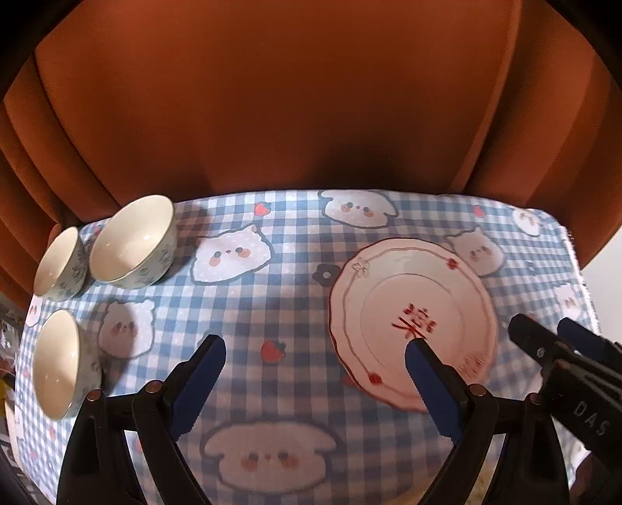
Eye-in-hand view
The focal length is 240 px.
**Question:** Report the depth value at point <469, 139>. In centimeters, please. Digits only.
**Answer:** 23.7

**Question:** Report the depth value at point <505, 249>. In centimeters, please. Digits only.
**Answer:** 28.9

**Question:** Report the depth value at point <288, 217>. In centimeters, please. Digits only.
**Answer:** 31.4

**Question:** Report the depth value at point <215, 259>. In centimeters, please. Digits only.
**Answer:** 27.6

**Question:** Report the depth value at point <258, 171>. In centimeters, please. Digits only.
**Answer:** 31.2

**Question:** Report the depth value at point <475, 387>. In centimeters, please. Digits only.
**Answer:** 6.5

